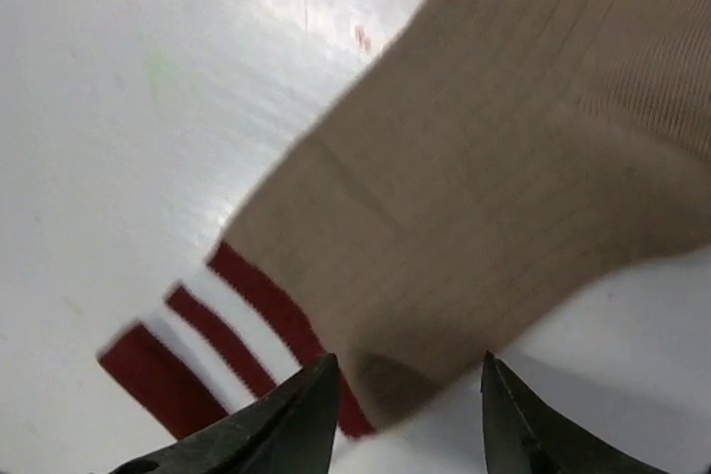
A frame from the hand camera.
Along the gripper's pointing direction, would the sock at (564, 126) lie beyond a 2 centimetres advance? (yes/no) -> yes
Which direction and how far sideways to align the fingertips with the striped cuff at (227, 337)? Reply in plain English. -> 5.9 centimetres left, roughly.
Measured only along the gripper's pointing direction, how far away from the fingertips is the striped cuff at (227, 337)? Reply in plain English. -> 2.3 centimetres forward.
Is the sock at (564, 126) within 3 centimetres of the gripper's line of approach? (yes/no) -> no
